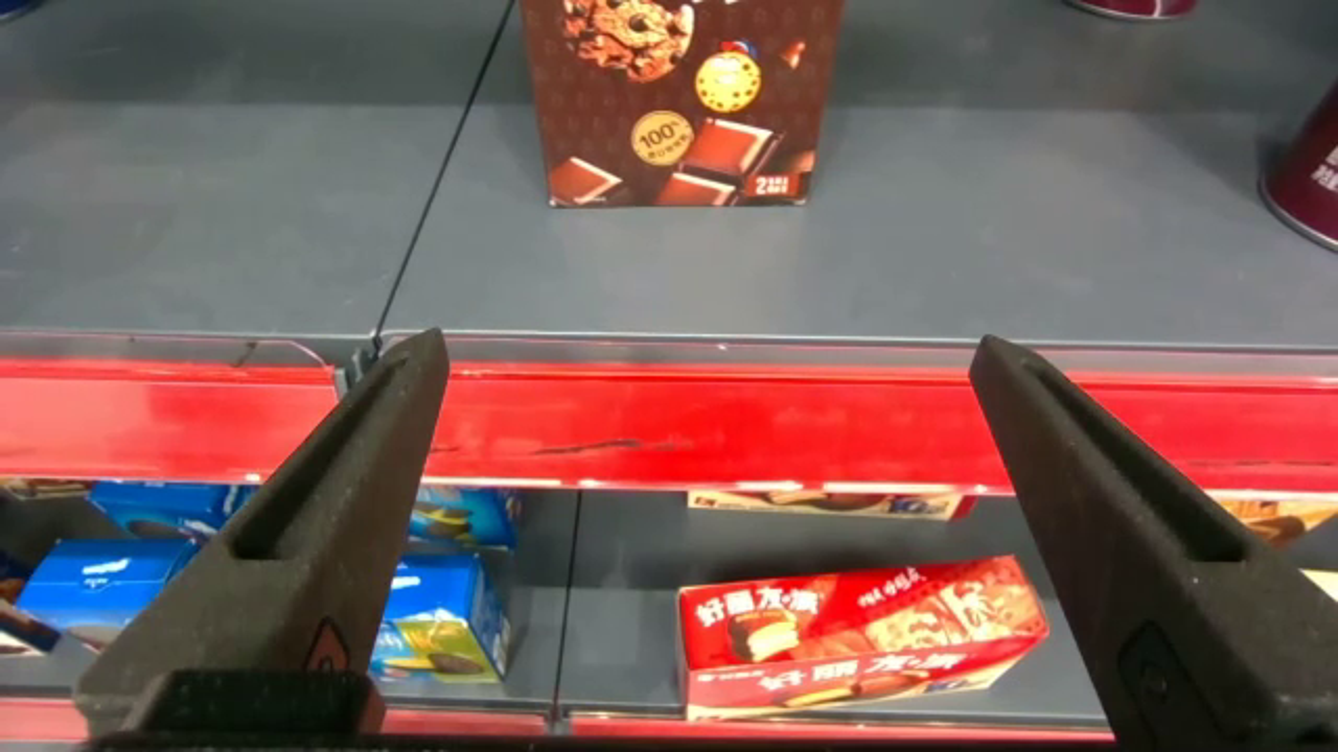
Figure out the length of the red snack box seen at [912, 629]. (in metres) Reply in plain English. 0.250 meters.
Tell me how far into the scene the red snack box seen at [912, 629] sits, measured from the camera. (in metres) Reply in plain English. Roughly 0.464 meters from the viewpoint.
